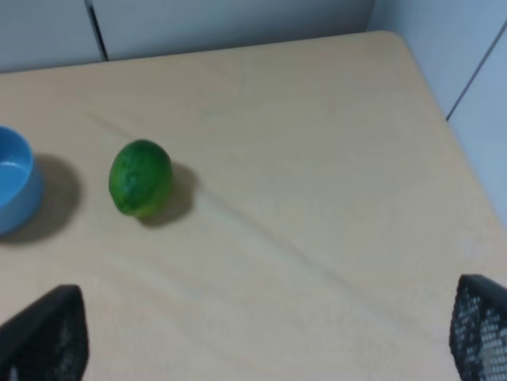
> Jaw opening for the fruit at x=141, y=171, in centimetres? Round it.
Best guess: 6 centimetres.
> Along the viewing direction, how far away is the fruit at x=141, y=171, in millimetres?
Estimated at 475 millimetres.
